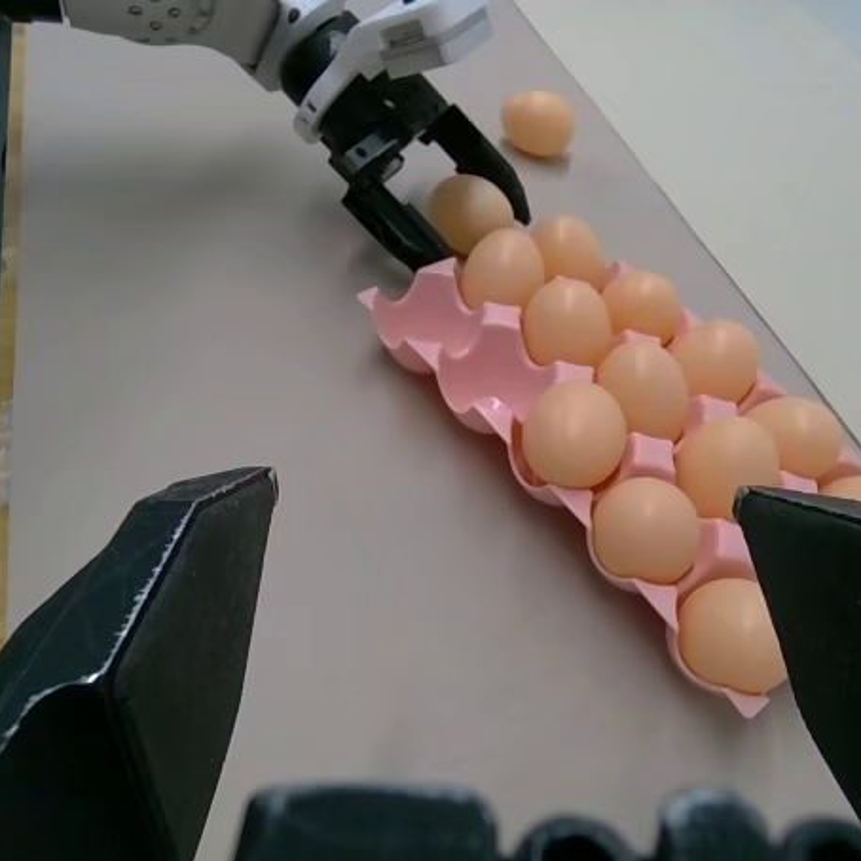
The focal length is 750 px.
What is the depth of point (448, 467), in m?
0.311
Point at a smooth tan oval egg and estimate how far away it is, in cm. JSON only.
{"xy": [727, 634], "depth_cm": 24.2}
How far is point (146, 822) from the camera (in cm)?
6.4
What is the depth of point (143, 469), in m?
0.278
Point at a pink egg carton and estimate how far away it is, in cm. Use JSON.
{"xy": [475, 351], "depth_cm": 32.4}
